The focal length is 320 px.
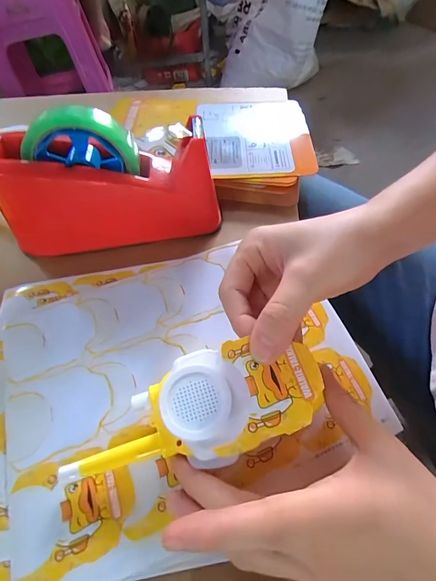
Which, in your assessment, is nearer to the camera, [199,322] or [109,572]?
[109,572]

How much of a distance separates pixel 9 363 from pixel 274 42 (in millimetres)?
1304

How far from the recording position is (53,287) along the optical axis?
11.43 inches

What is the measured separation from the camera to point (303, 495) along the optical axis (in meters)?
0.155

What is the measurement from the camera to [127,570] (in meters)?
0.188

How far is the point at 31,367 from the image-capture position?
25.0 cm

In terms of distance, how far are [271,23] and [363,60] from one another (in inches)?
21.88

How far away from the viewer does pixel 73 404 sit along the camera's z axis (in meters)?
0.236

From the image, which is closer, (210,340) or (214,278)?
(210,340)

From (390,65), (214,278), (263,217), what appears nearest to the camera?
(214,278)

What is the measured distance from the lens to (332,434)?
22.8 centimetres

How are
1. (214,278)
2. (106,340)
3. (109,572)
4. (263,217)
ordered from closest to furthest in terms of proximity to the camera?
(109,572), (106,340), (214,278), (263,217)

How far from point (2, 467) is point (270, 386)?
18.3 centimetres

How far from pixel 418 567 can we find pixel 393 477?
0.034 meters

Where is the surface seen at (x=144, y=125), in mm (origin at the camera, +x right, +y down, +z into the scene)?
(-94, -214, 404)

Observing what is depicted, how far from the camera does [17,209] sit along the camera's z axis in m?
0.275

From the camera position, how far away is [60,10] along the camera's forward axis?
0.835 m

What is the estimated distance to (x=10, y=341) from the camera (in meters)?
0.261

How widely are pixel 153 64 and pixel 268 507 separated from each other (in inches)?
60.35

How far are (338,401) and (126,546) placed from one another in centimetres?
14.9

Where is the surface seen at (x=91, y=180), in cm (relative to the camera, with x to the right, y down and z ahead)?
(-10.7, -9.3, 26.5)

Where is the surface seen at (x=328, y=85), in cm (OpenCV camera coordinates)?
(46.1, -86.3, 133.6)

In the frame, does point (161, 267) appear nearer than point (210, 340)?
No
